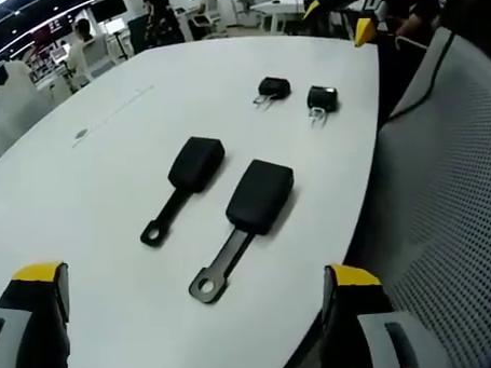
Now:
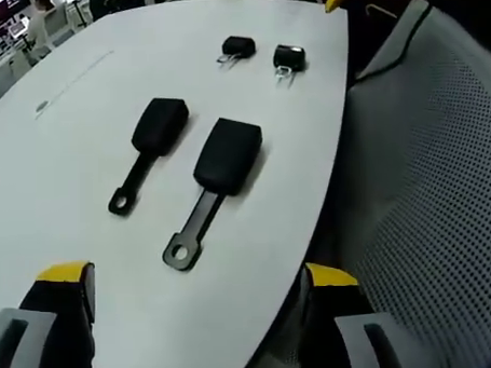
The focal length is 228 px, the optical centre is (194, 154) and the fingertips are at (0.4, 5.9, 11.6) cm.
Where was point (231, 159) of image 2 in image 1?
[263, 199]
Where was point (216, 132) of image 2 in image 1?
[249, 173]
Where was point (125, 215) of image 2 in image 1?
[157, 246]
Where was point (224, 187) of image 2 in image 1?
[255, 226]
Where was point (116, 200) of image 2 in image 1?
[148, 231]
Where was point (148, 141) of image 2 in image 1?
[184, 178]
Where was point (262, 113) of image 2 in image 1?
[295, 155]
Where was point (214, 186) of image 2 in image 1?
[244, 225]
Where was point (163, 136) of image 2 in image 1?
[199, 174]
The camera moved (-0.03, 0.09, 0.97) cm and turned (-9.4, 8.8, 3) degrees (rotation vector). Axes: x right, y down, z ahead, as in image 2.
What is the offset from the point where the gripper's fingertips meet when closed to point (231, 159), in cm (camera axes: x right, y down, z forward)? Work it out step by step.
Same point in image 1: (263, 199)
Lens distortion: small
Without the rotation = (263, 199) rotated by (9.4, -8.8, -3) degrees = (226, 158)
Disparity in x = 226 − 231 = -5 px, too small to triangulate
Depth ≈ 21.2 cm
Right of the camera = (x − centre x) × depth / focal length = (231 − 194) × 21.2 / 228 = 3.4 cm
Down from the camera = (y − centre y) × depth / focal length = (159 − 154) × 21.2 / 228 = 0.5 cm
From the fingertips = (right, down, depth) − fingertips = (3.4, 0.5, 21.2) − (0.4, 5.9, 11.6) = (3.0, -5.4, 9.6) cm
Between the fingers? no
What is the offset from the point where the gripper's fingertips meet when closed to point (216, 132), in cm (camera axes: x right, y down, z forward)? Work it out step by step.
Same point in image 1: (249, 173)
Lens distortion: small
Without the rotation = (249, 173) rotated by (9.4, -8.8, -3) degrees = (213, 134)
Disparity in x = 213 − 216 = -3 px, too small to triangulate
Depth ≈ 23.4 cm
Right of the camera = (x − centre x) × depth / focal length = (216 − 194) × 23.4 / 228 = 2.3 cm
Down from the camera = (y − centre y) × depth / focal length = (132 − 154) × 23.4 / 228 = -2.3 cm
From the fingertips = (right, down, depth) − fingertips = (2.3, -2.3, 23.4) − (0.4, 5.9, 11.6) = (1.9, -8.2, 11.8) cm
Between the fingers? no
